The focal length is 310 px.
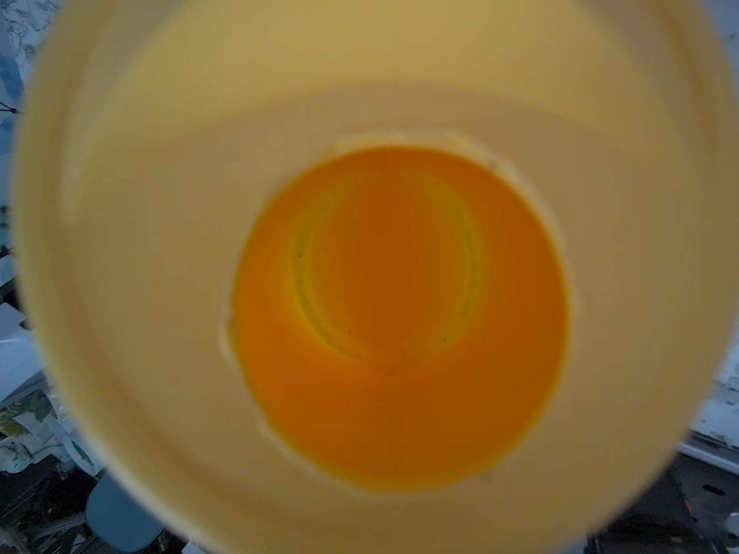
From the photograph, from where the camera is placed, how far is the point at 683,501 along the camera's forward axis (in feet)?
0.79

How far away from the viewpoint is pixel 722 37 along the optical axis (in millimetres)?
173

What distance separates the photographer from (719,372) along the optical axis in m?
0.23

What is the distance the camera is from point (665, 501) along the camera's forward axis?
9.33 inches

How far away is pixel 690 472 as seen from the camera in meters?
0.26

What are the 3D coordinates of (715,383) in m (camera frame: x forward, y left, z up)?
(0.239, -0.288, -0.082)

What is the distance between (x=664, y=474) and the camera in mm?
257

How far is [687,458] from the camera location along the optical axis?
0.26 m

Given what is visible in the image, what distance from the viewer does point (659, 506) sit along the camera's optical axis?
236 mm

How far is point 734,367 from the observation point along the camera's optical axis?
23.0 centimetres
